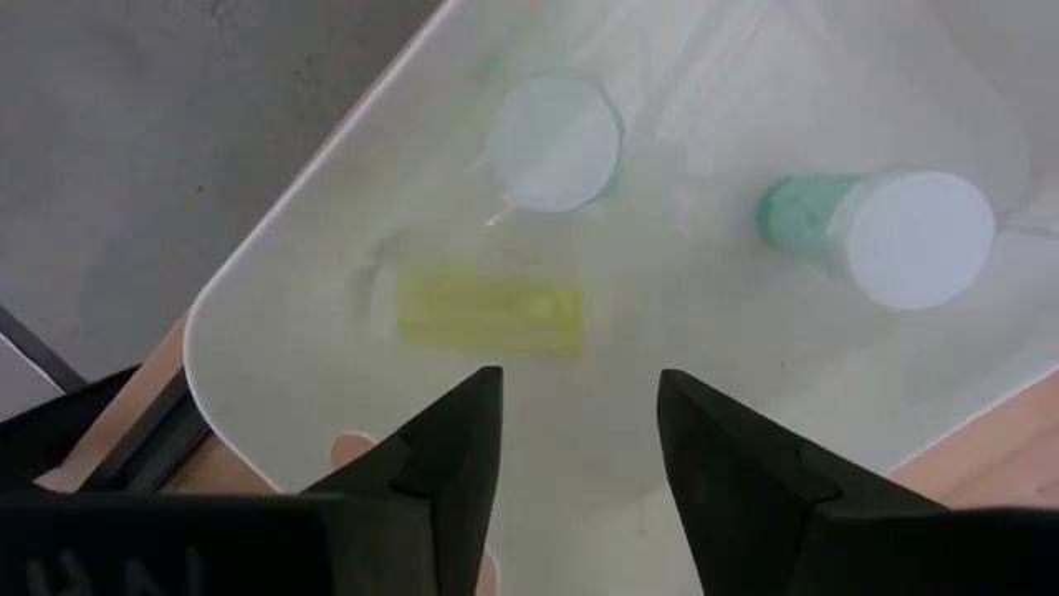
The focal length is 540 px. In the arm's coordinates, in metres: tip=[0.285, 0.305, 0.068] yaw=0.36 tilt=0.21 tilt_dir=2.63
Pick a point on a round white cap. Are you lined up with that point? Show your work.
Round white cap: pixel (917, 234)
Where the gripper would land: (595, 321)
Offset right in the picture ≈ 0.063 m
Offset up in the picture ≈ 0.033 m
Picture right, in the arm's axes = (cos(yaw), sin(yaw)) = (cos(0.36), sin(0.36)) = (0.936, 0.352)
Picture up, in the arm's axes = (-sin(yaw), cos(yaw)) = (-0.352, 0.936)
Move = offset right · picture right + offset up · picture up = 0.063 · (0.936, 0.352) + 0.033 · (-0.352, 0.936) = (0.047, 0.053) m
Target = tip + move = (0.285, 0.305) + (0.047, 0.053) = (0.332, 0.358) m
Distance to move = √(0.047² + 0.053²) = 0.071 m
Lined up (within 0.02 m)? 0.071 ≥ 0.02, so no
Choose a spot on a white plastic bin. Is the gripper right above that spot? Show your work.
White plastic bin: pixel (766, 90)
Where the gripper would land: (595, 321)
Offset right in the picture ≈ 0.049 m
Offset up in the picture ≈ 0.071 m
Picture right, in the arm's axes = (cos(yaw), sin(yaw)) = (cos(0.36), sin(0.36)) = (0.936, 0.352)
Picture up, in the arm's axes = (-sin(yaw), cos(yaw)) = (-0.352, 0.936)
Move = offset right · picture right + offset up · picture up = 0.049 · (0.936, 0.352) + 0.071 · (-0.352, 0.936) = (0.021, 0.084) m
Target = tip + move = (0.285, 0.305) + (0.021, 0.084) = (0.306, 0.389) m
Distance to move = √(0.021² + 0.084²) = 0.087 m
Lined up (within 0.02 m)? 0.087 ≥ 0.02, so no
